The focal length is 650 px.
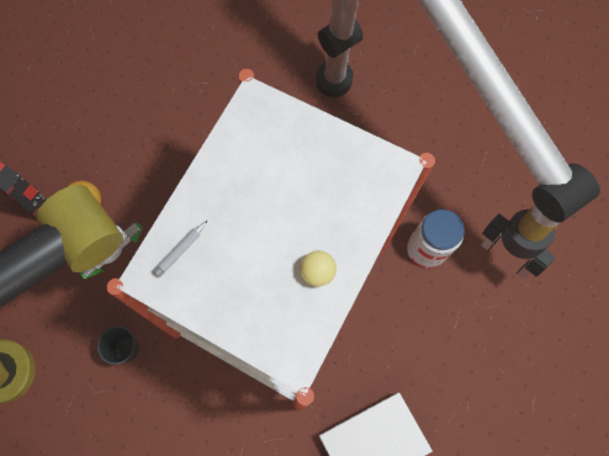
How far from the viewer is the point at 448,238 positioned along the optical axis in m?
1.151

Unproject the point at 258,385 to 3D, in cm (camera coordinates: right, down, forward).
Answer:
(-8.7, 29.0, 121.6)

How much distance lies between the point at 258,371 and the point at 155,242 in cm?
24.5

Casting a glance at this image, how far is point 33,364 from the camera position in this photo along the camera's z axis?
3.952 feet

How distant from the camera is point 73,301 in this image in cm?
124.9

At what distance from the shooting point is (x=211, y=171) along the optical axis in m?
0.838

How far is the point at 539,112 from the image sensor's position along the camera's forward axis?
1.382 meters

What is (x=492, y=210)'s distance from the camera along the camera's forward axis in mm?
1321

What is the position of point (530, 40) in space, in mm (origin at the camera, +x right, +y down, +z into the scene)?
(478, -401, 1429)

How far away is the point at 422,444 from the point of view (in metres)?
1.152

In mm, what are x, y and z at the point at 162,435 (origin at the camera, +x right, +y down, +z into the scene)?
(-260, 379, 1186)

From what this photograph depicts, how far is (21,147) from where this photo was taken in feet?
4.382

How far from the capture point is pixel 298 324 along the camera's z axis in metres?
0.787
